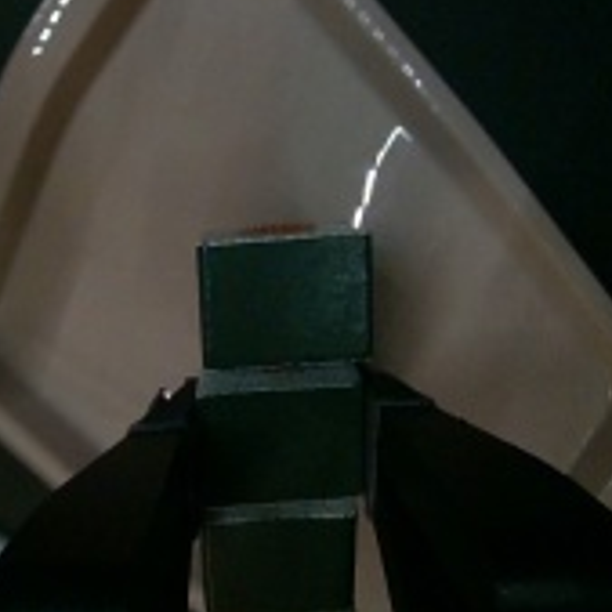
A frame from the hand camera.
How far would I have to move to get from pixel [34, 487] to the pink tray at [128, 200] in a straight line (cm)? Roughly is fine. Use a full sentence.
Answer: Measured point to point, pixel [34, 487] and the pink tray at [128, 200] are 10 cm apart.
Please tell me the depth of pixel [519, 269] as seen from the camera. Report lengths in cm. Roughly is fine. Use a full sentence.
Answer: The distance from the camera to pixel [519, 269] comes out to 20 cm.
Compute the depth of pixel [12, 327] in camera coordinates. Report lengths in cm. Roughly is fine. Use a full sentence.
Answer: The camera is separated from pixel [12, 327] by 20 cm.
how far between pixel [425, 168] and pixel [66, 331]
Report lengths in cm. Roughly is fine. Use a full sentence.
Answer: A straight line from pixel [425, 168] to pixel [66, 331] would be 13 cm long.
Let me know the depth of the pink tray at [128, 200]. Report lengths in cm. Roughly is fine. Use a full sentence.
Answer: The pink tray at [128, 200] sits 19 cm from the camera.
Please report the distance between the lens and pixel [48, 172]. Report lengths in cm. Roughly is fine. Use a full sentence.
Answer: Relative to the camera, pixel [48, 172] sits at a depth of 18 cm.
Give me the range from the camera to pixel [273, 117]. Report lengths in cm. Roughly is fine. Use a full sentence.
Answer: Measured from the camera, pixel [273, 117] is 19 cm away.
Work out how far pixel [425, 168] is from the camera's viewpoint. Report lengths in cm. Roughly is fine. Use a full sentence.
Answer: The distance between the lens and pixel [425, 168] is 19 cm.
